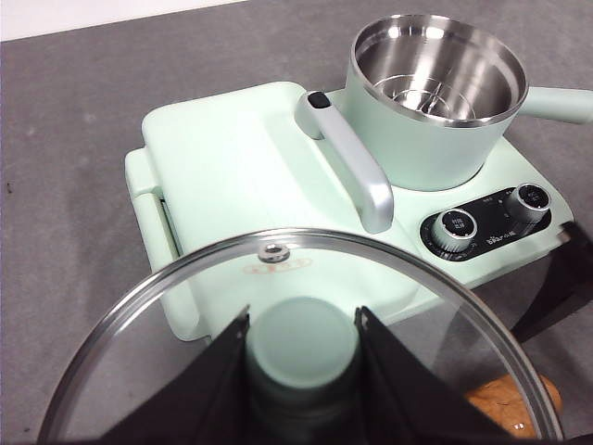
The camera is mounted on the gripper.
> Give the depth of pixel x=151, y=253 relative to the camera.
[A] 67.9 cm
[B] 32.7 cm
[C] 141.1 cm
[B] 32.7 cm
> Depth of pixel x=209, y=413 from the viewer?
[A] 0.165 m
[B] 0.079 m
[B] 0.079 m
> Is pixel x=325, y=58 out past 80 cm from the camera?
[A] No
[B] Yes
[A] No
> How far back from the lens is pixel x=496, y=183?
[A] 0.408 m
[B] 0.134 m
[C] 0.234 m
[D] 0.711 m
[A] 0.408 m
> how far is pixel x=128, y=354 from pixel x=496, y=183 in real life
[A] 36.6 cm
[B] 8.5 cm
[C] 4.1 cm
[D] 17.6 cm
[A] 36.6 cm
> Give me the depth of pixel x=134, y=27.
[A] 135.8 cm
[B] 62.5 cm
[B] 62.5 cm
